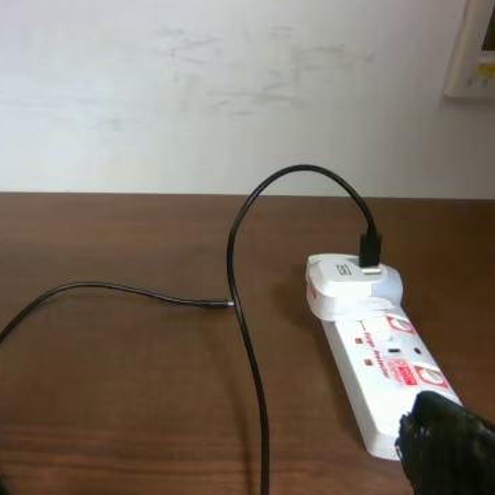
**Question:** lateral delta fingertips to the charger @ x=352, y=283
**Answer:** Right by 11.6 centimetres

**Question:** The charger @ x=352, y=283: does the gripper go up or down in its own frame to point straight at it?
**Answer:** Down

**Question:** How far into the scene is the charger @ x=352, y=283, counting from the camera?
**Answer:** About 34.1 centimetres

